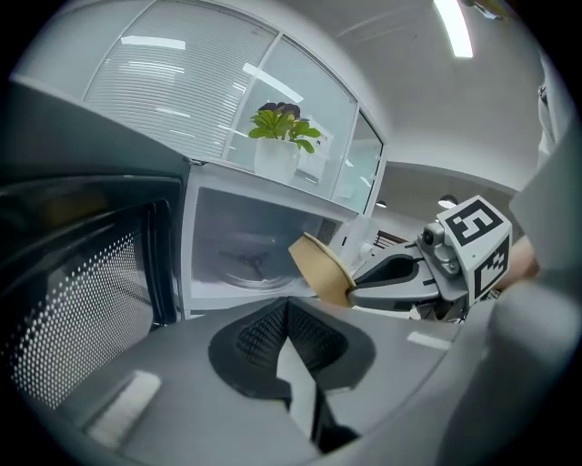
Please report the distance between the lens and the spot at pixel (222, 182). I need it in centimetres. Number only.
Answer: 15.3
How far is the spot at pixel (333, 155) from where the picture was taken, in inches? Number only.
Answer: 48.2
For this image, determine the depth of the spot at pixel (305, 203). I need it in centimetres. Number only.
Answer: 22.1
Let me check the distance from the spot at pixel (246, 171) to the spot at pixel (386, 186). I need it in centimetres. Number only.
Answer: 420.9
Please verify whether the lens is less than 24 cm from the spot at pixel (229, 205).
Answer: No
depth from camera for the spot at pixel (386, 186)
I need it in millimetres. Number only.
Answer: 3182
